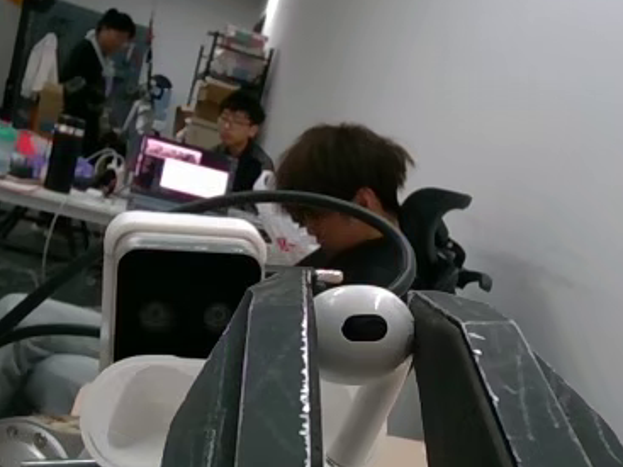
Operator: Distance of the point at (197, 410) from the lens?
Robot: I'd say 6.7 cm.
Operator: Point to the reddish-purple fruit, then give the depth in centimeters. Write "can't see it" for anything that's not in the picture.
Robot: can't see it
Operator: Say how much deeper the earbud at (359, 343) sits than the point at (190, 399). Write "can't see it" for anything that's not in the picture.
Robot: It's 3.0 cm deeper.
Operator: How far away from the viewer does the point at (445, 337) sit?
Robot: I'd estimate 8.2 cm.
